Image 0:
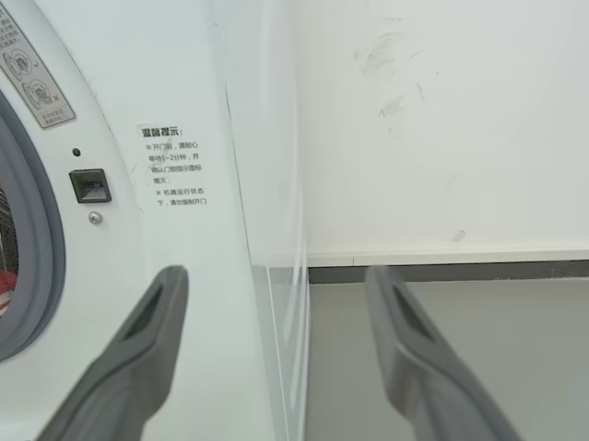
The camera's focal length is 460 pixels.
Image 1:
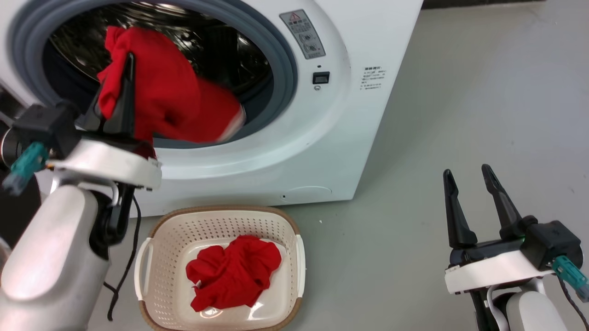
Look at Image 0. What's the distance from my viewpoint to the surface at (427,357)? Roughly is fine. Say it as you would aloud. nine centimetres
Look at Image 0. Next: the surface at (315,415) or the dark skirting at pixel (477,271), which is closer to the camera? the surface at (315,415)
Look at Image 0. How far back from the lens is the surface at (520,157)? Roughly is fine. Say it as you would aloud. eighty-seven centimetres
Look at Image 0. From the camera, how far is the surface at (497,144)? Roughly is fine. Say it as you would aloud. eighty-six centimetres
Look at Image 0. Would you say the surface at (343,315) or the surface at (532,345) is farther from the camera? the surface at (343,315)
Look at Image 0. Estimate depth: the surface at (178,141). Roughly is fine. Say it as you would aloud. twenty-five centimetres
